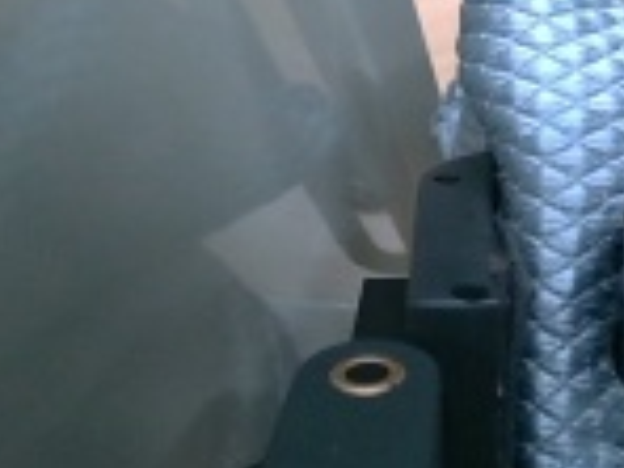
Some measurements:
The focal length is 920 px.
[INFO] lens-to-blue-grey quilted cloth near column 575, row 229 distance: 3.6 in
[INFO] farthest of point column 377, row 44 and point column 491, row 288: point column 377, row 44
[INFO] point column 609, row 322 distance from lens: 3.6 in
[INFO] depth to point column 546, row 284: 3.6 in
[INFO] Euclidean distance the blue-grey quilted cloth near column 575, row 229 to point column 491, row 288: 0.7 in
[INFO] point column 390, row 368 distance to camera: 2.9 in
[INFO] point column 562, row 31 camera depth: 3.6 in
